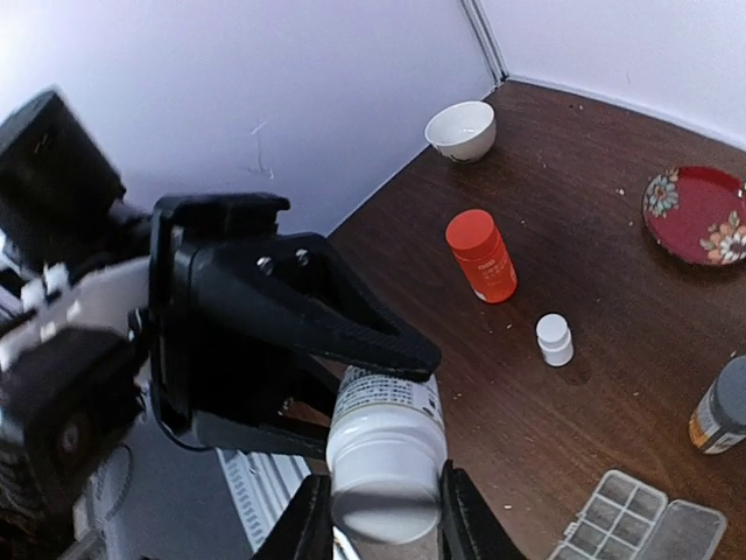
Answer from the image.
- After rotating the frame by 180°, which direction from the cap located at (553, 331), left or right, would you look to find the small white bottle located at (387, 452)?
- right
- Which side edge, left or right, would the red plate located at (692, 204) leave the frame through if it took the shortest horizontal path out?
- right
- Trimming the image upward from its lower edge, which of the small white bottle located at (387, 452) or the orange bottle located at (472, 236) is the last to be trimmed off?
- the orange bottle
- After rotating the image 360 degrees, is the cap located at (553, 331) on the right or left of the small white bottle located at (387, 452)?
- right
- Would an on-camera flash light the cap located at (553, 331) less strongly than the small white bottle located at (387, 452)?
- yes
